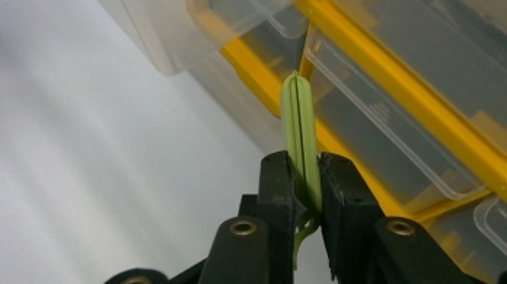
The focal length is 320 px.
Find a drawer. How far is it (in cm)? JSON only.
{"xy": [350, 91], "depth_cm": 16.7}
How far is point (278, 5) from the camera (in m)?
0.15
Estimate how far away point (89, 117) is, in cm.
25.7
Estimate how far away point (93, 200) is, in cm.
23.2
